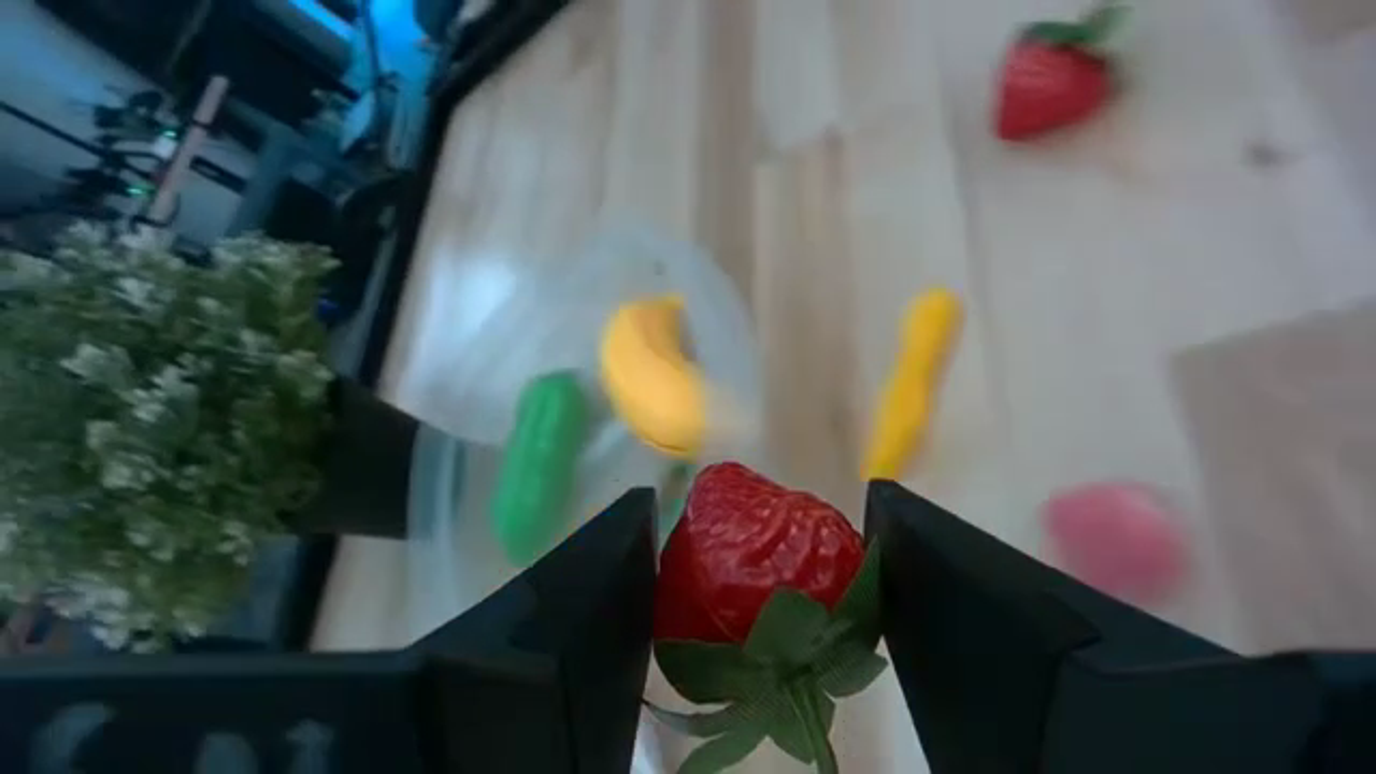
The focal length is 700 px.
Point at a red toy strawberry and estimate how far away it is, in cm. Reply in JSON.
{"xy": [1058, 84], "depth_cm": 21.3}
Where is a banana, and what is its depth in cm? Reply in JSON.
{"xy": [652, 377], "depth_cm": 26.1}
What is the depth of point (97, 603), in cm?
27.8
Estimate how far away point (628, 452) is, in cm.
30.6
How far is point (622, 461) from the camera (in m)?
0.306
